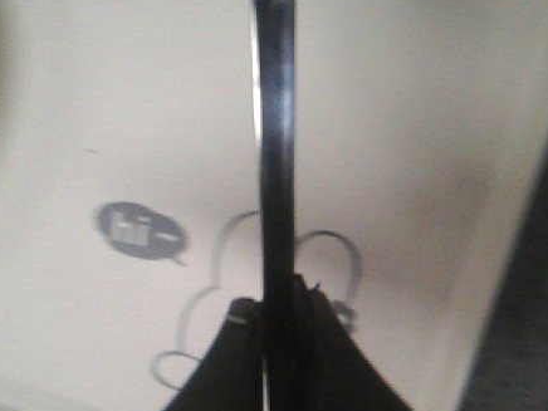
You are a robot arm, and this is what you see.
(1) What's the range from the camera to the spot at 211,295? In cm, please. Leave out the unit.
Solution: 21.3
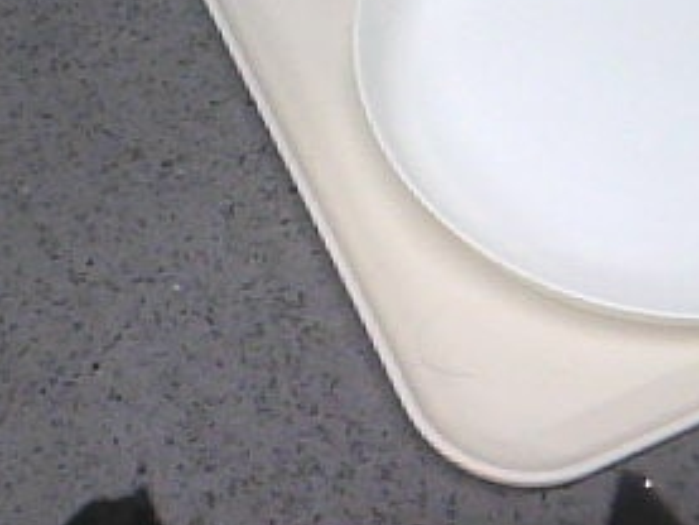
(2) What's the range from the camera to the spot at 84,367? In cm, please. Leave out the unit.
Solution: 32.9
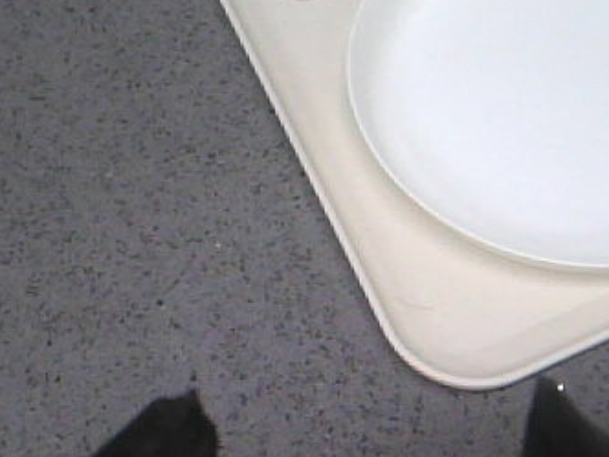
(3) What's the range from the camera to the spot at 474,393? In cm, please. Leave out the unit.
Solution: 30.0
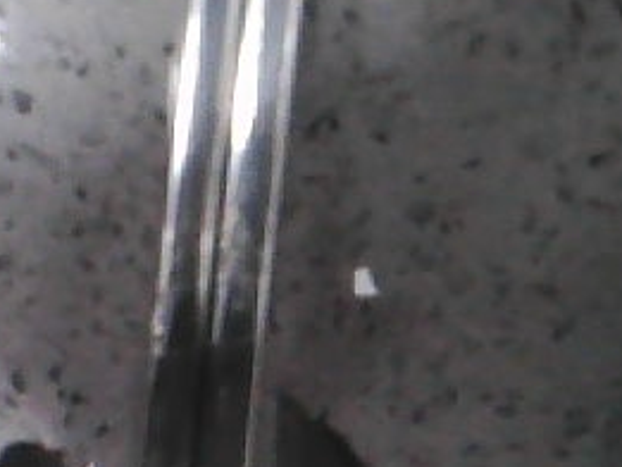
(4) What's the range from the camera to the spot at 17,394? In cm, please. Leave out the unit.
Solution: 12.7
